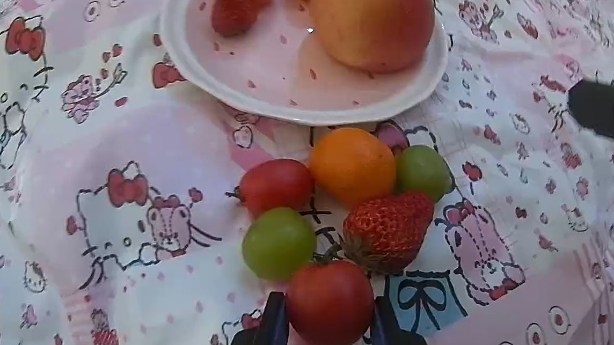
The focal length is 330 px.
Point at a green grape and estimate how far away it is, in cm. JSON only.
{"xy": [278, 243], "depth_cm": 14.0}
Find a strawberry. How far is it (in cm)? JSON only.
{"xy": [231, 8], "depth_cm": 17.4}
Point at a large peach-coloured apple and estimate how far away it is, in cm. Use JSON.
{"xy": [372, 14], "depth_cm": 15.7}
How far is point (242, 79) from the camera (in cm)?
18.7
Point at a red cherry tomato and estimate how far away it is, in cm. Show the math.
Location: (330, 303)
Edge pixels: (286, 308), (373, 295)
Size in the image = √((373 − 286)² + (308 − 295)²) = 88 px
Actual size ≈ 3.0 cm
Distance from the camera = focal length × actual size / size in the image = 330 × 3.0 / 88 = 11.2 cm
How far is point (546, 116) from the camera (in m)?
0.21
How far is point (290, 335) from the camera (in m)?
0.13
